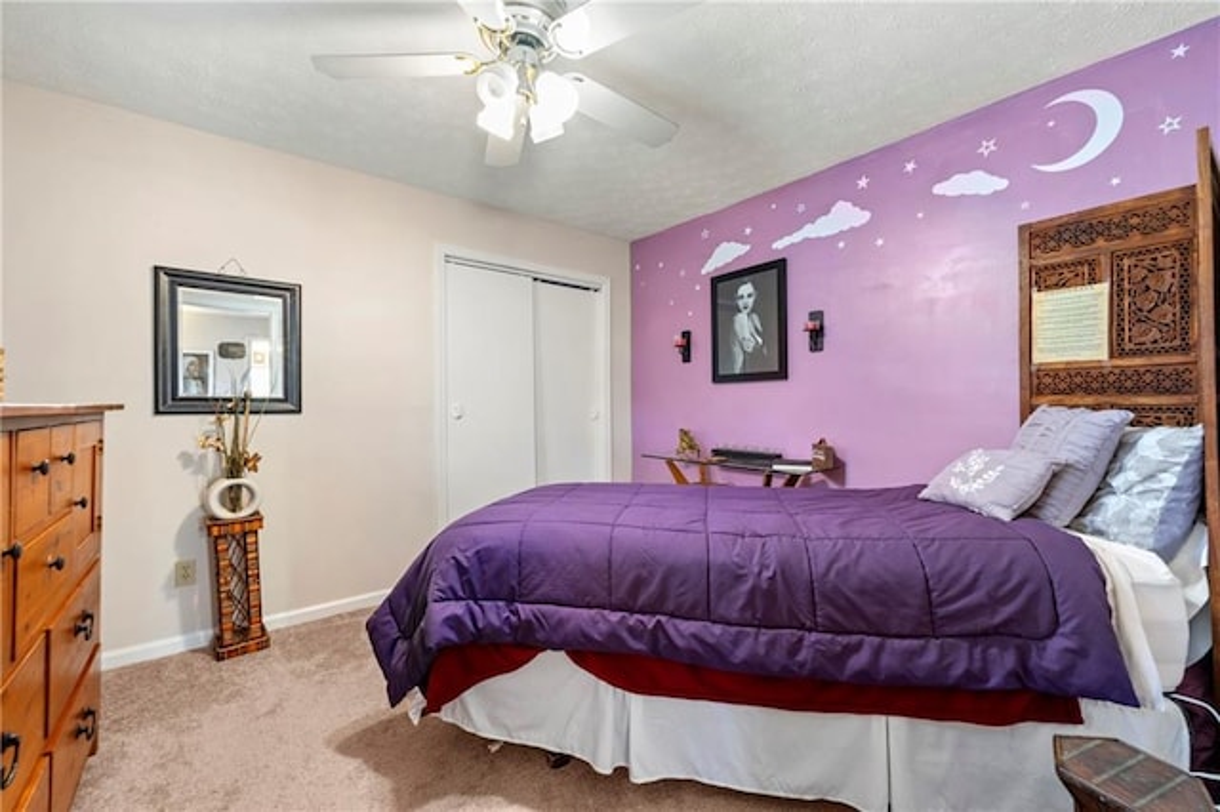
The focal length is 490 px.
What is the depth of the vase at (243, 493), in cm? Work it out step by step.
Endpoints: (203, 499), (259, 499)
True size: about 25.9 cm
Size in pixels = 259 - 203 = 56 px
Depth = focal length * true size / size in pixels = 490 * 25.9 / 56 = 226.6 cm
